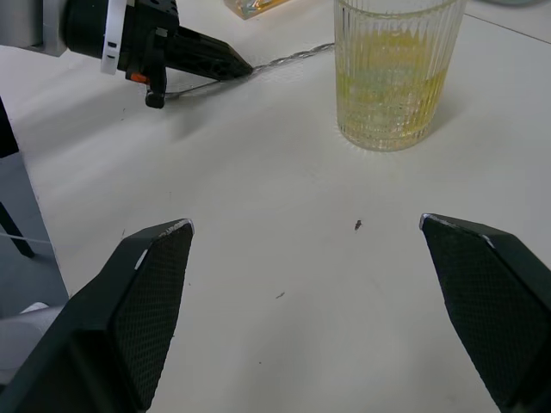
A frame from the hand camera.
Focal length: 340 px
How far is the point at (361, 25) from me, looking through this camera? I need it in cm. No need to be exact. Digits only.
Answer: 17
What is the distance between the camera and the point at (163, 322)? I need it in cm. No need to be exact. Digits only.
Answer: 8
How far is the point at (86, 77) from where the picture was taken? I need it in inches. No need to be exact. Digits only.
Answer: 14
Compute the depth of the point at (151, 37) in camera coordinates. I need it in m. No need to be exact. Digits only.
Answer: 0.24
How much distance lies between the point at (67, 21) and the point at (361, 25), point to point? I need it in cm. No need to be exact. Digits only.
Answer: 20
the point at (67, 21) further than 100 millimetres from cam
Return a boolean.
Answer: True
